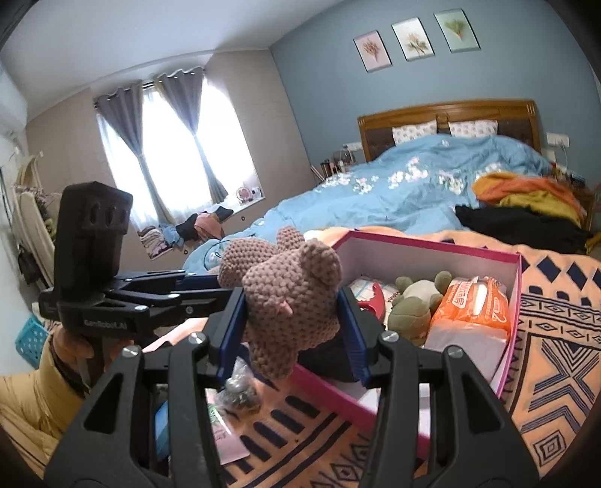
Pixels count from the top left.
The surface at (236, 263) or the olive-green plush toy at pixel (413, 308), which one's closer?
The surface at (236, 263)
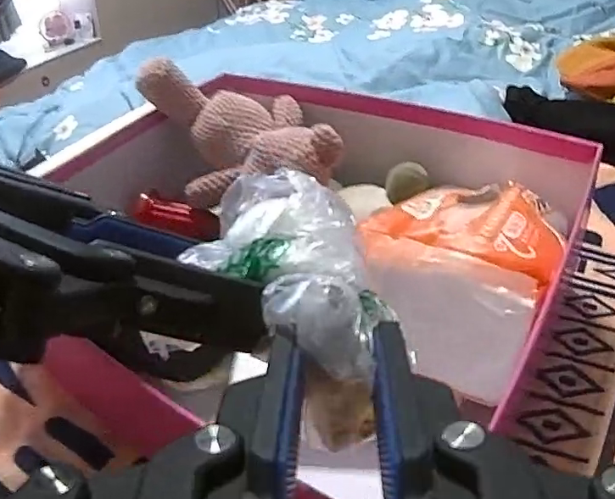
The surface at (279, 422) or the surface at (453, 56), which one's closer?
The surface at (279, 422)
